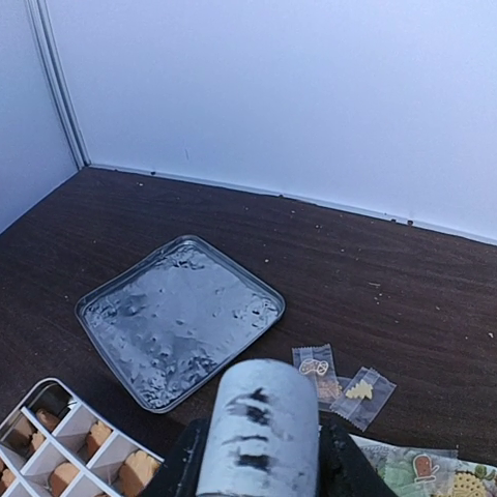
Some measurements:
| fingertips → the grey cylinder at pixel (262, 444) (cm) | 3.5 |
